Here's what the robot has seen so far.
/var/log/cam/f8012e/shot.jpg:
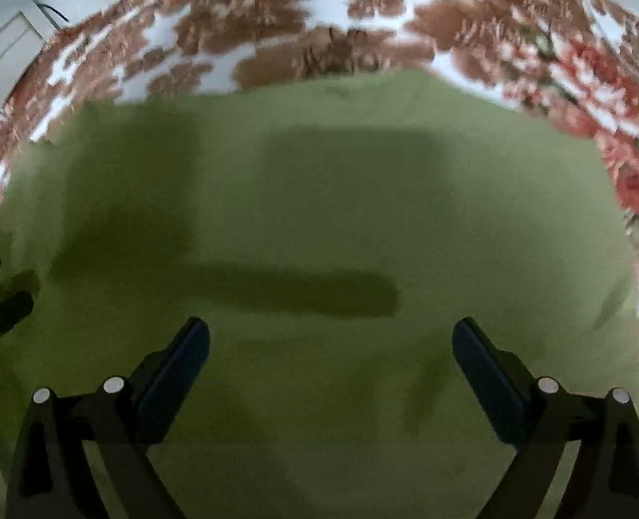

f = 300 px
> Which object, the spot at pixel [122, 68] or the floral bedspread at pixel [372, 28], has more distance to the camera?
spot at pixel [122, 68]
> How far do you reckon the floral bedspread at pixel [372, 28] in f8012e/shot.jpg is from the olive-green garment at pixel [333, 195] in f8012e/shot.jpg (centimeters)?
24.7
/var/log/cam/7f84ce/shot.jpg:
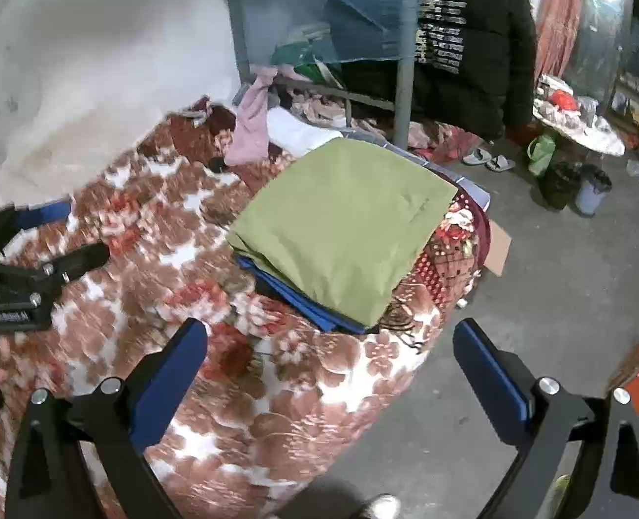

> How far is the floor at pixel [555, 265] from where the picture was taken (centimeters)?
128.5
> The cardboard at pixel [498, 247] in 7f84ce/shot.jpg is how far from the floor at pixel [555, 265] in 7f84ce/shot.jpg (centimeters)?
50.6
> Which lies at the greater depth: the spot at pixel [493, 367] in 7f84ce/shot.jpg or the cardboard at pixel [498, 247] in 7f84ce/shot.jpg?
cardboard at pixel [498, 247] in 7f84ce/shot.jpg
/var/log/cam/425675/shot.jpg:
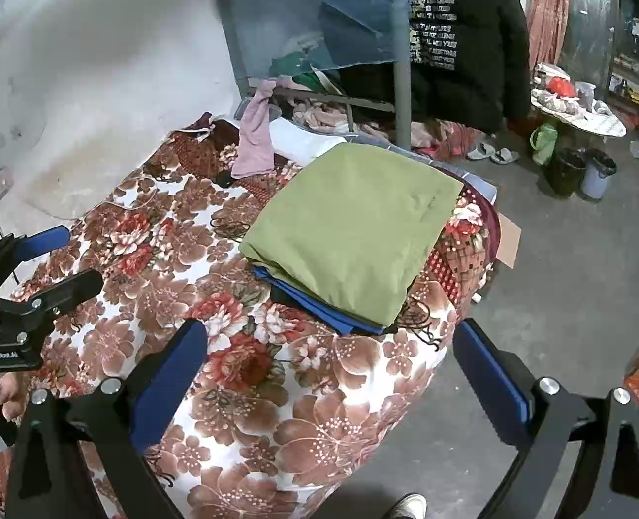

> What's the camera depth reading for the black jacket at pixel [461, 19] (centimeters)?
52.5
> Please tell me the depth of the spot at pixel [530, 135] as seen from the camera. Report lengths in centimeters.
183.1
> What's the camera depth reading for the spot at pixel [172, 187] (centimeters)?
105.1
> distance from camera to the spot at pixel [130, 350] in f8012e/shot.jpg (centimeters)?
15.3
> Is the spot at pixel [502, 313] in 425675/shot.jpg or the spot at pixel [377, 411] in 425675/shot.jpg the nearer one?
spot at pixel [377, 411] in 425675/shot.jpg
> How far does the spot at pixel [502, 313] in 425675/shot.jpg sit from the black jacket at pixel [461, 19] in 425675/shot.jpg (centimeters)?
113.2
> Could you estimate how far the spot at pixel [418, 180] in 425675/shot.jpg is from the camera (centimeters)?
58.9
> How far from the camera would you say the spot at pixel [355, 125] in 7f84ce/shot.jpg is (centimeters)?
97.7
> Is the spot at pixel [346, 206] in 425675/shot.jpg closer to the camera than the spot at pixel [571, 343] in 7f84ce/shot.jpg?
yes
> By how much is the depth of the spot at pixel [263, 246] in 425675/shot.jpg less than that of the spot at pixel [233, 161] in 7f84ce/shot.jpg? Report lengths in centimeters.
49.9
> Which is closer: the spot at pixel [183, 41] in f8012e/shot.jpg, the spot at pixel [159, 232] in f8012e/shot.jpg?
spot at pixel [159, 232] in f8012e/shot.jpg
